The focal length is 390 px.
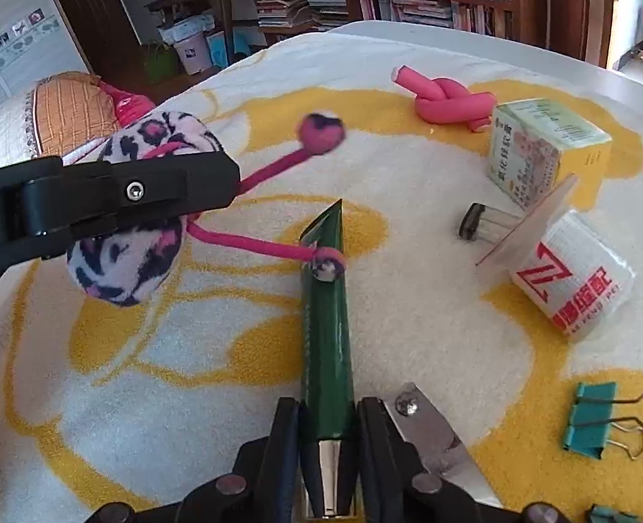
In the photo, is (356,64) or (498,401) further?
(356,64)

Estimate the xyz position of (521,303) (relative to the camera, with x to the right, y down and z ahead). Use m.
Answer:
(0.081, 0.015, 0.142)

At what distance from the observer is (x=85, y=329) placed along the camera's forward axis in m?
0.175

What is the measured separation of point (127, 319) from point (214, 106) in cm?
24.7

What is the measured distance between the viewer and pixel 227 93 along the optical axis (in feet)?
1.201

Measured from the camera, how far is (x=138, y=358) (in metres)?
0.156

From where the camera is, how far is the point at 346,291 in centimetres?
16.3

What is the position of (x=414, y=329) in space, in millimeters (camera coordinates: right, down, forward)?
(36, 26, 143)

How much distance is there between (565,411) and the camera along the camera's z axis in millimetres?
108

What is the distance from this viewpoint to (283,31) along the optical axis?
1.871 meters

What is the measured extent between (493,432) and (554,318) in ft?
0.151

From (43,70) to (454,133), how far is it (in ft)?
12.995

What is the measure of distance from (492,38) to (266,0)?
1.914 metres

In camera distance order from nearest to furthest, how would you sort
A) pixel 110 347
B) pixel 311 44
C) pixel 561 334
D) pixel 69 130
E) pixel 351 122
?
pixel 561 334, pixel 110 347, pixel 351 122, pixel 311 44, pixel 69 130

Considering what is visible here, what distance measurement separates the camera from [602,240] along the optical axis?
0.366ft

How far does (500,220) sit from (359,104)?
6.70 inches

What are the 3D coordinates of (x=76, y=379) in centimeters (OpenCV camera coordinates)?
(-11.9, 5.3, 15.4)

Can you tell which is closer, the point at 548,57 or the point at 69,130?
the point at 548,57

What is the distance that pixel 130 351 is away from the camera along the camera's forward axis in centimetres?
16.0

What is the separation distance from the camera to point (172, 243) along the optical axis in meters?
0.114

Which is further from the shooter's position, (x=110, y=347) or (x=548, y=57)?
(x=548, y=57)

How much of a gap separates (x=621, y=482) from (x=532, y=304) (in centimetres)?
8.0

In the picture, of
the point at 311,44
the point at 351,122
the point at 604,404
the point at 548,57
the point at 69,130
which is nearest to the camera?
the point at 604,404
